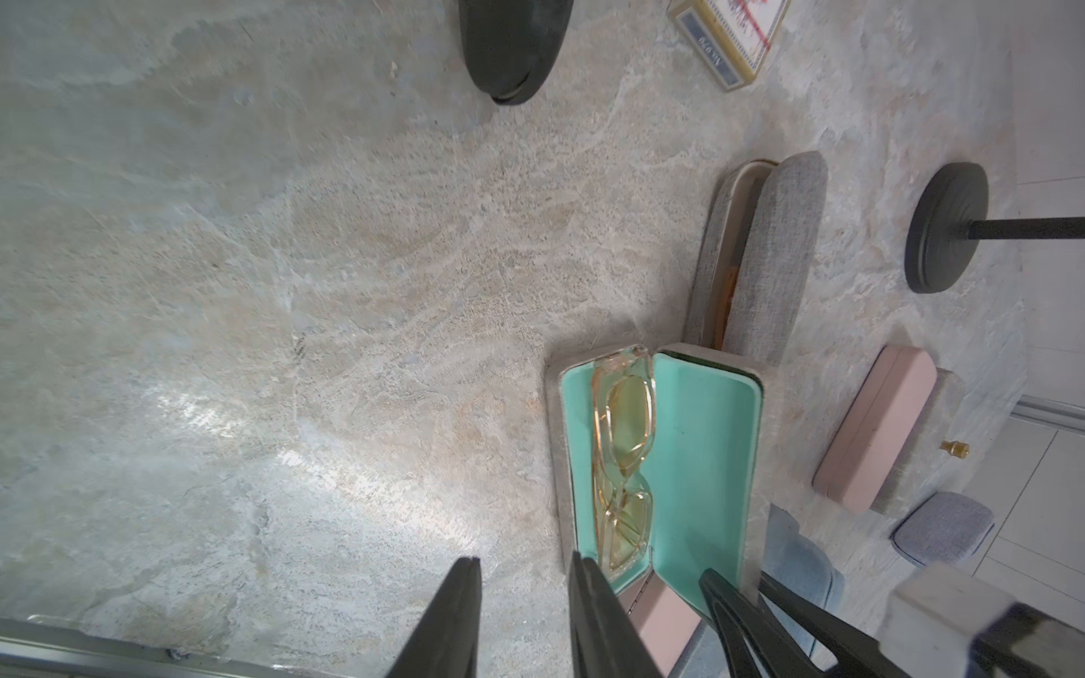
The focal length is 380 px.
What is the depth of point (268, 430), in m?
0.165
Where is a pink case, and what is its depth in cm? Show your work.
Position in the image: (898, 385)
Endpoints: (836, 501), (918, 348)
Span in pixels = sqrt((918 - 836)**2 + (501 - 348)**2) = 174 px
Physical span ~ 15.9 cm
Depth = focal length * physical span / span in pixels = 380 * 15.9 / 174 = 34.7 cm
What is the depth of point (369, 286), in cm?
16.9
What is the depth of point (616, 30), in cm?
19.1
